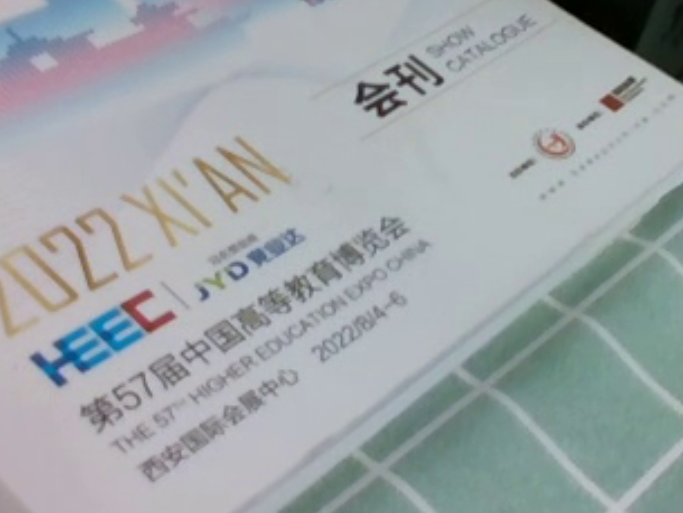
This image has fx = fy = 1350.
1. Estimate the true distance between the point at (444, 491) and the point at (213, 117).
about 11 cm
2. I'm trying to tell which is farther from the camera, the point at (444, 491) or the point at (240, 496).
the point at (444, 491)
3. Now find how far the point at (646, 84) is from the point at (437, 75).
about 6 cm
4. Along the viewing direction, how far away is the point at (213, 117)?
about 34 cm
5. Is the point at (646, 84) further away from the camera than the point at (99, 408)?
yep
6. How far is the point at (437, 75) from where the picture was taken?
about 37 cm
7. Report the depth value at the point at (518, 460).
about 35 cm
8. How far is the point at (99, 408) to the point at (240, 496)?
about 3 cm
